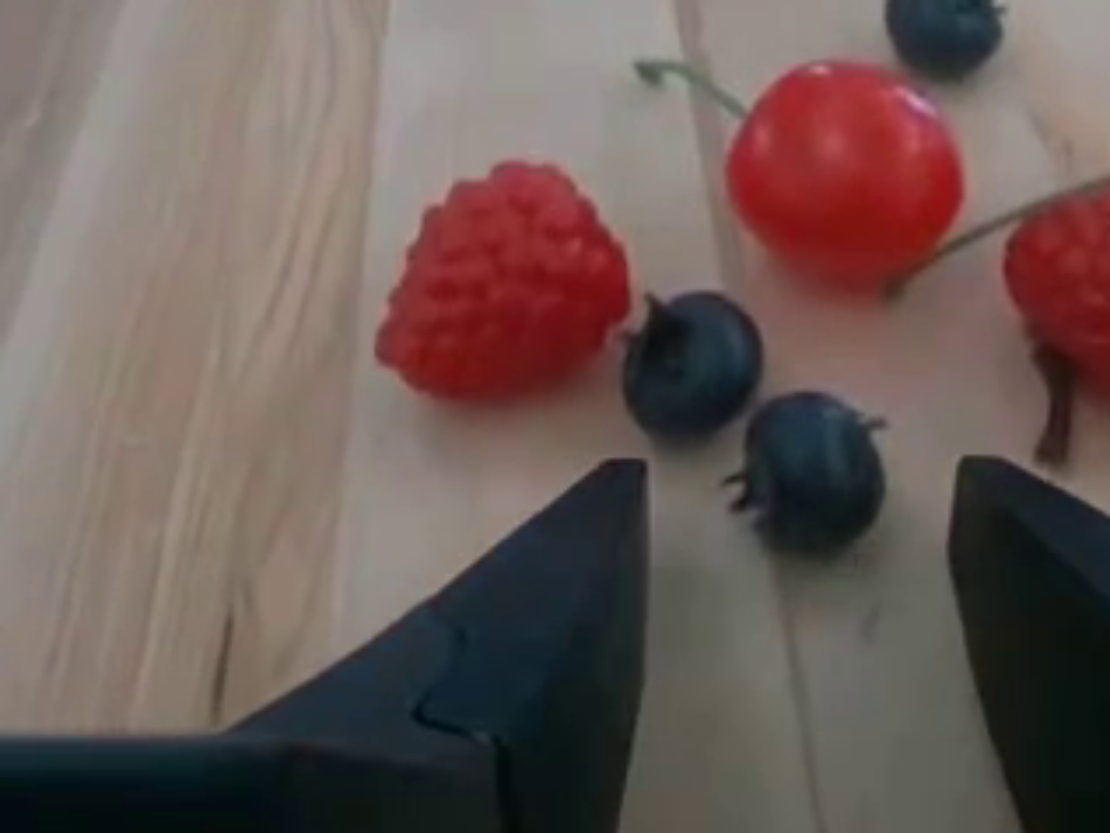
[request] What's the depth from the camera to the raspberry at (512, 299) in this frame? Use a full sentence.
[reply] Looking through the camera, the raspberry at (512, 299) is about 0.12 m away.
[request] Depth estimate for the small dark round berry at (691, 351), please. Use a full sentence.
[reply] Along the camera's viewing axis, the small dark round berry at (691, 351) is 0.12 m out.
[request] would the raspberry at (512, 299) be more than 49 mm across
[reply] No.
